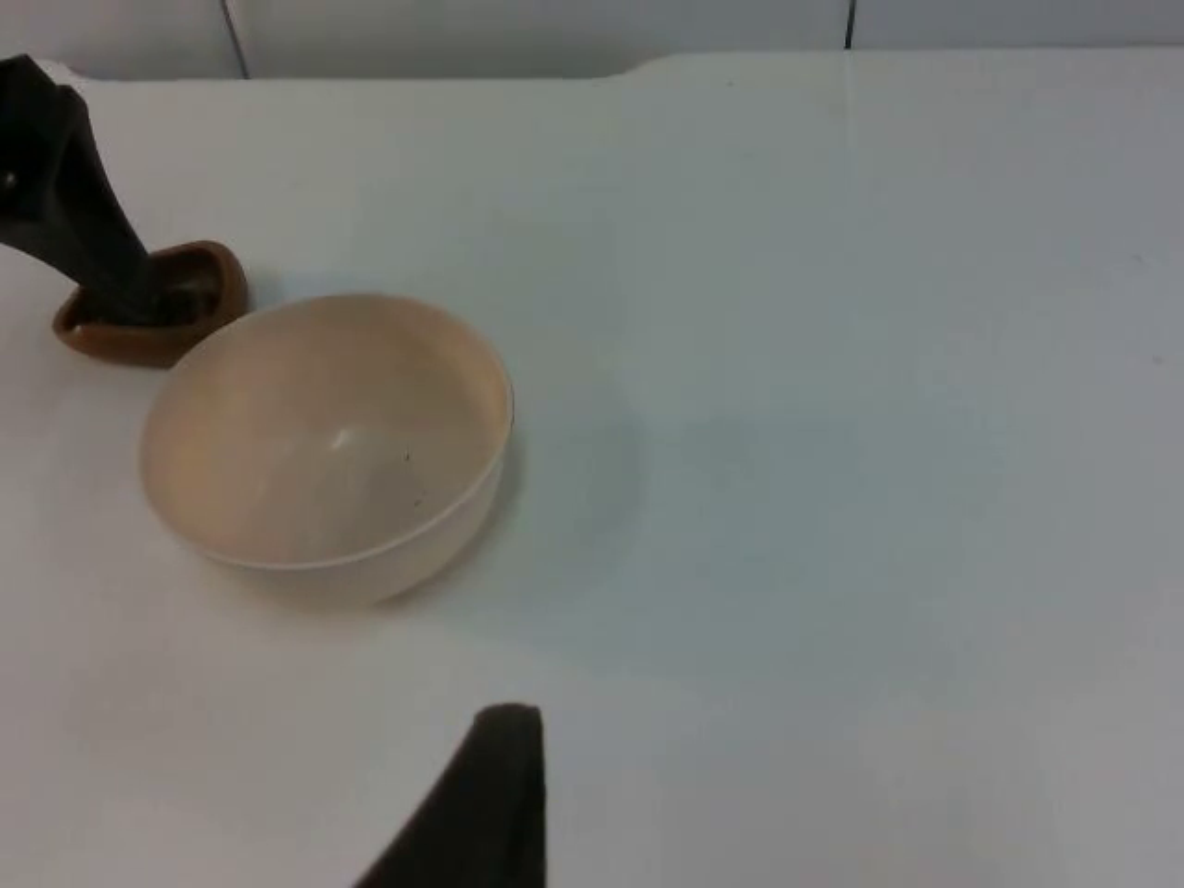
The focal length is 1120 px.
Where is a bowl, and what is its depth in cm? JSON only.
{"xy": [372, 565], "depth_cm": 40.6}
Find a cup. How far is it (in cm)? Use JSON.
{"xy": [176, 298], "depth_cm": 57.0}
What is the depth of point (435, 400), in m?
0.498
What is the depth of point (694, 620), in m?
0.449
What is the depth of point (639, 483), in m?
0.497
